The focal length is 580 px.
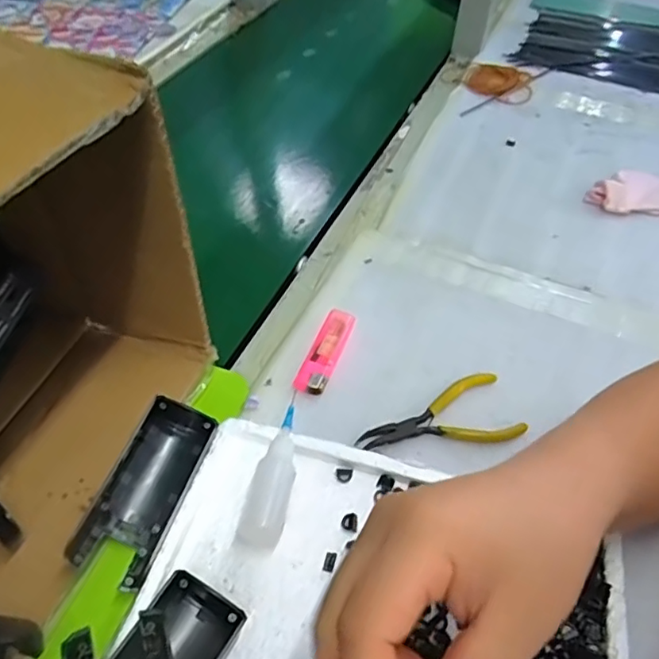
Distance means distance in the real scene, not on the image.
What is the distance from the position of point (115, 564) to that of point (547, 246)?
444mm

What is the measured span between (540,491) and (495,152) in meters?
0.494

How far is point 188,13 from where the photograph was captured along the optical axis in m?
0.842

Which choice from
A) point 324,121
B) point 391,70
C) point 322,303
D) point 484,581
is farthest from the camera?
point 324,121

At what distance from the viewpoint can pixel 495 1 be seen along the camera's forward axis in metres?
0.806

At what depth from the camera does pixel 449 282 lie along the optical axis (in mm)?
509

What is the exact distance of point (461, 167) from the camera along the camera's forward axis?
62.1 centimetres

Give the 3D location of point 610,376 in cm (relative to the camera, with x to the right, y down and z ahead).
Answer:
(22.1, 3.7, 45.9)

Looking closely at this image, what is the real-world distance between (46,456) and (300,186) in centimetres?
154.7

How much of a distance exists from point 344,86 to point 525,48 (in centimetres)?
62.6

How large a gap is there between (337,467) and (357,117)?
1.278 meters

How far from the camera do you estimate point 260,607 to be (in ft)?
1.008

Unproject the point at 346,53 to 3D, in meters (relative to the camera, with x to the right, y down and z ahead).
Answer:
(0.035, -0.562, 1.215)

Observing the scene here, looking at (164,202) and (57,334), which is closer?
(164,202)

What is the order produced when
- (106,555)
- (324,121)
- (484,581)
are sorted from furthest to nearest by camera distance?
(324,121) > (106,555) > (484,581)

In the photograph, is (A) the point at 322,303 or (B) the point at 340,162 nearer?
(A) the point at 322,303

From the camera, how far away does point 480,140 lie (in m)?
0.653

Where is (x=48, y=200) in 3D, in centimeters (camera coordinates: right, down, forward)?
(-17.4, -8.0, 36.4)

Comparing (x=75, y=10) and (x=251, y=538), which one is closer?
(x=251, y=538)

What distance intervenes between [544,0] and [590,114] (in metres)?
0.291

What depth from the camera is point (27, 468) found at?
36.9cm

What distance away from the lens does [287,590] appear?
0.313 metres

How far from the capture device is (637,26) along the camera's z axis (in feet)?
2.921
